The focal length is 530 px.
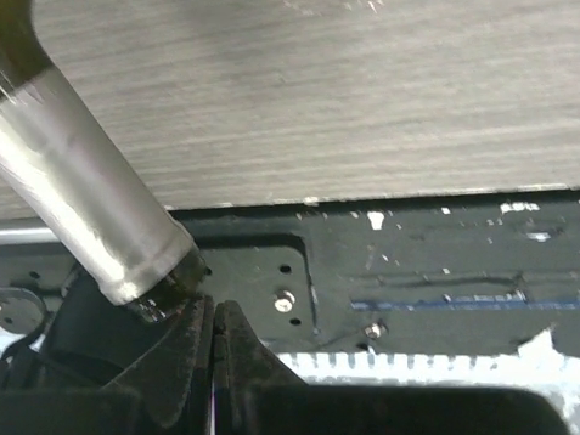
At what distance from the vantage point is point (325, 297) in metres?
0.277

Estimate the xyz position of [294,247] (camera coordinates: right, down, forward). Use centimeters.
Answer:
(0.2, 1.4, 25.1)

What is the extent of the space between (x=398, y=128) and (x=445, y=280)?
0.288 ft

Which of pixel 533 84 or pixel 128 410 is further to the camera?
pixel 533 84

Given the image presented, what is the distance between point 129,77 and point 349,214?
0.112 m

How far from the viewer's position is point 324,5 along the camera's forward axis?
185 mm

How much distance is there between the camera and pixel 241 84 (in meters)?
0.206

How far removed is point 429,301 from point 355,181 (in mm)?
82

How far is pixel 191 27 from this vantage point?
7.56 inches

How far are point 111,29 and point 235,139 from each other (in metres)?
0.064

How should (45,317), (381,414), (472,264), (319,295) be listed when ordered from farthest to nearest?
1. (45,317)
2. (319,295)
3. (472,264)
4. (381,414)

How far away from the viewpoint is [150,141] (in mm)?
225

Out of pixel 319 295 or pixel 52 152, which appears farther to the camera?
pixel 319 295

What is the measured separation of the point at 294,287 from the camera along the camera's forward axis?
0.271 m

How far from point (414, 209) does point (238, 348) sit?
0.155 m

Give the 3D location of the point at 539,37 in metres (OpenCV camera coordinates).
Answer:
(0.081, -0.059, 0.188)

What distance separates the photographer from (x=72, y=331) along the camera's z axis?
227mm

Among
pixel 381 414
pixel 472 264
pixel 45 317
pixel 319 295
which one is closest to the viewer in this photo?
pixel 381 414

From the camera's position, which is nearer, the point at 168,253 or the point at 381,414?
the point at 381,414

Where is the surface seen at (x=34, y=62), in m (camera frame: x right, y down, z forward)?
(-0.056, -0.034, 0.110)

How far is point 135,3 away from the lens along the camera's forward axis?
0.187 metres

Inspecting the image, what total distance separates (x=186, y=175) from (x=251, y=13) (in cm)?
7.9

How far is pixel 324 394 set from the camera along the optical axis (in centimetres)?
3.4
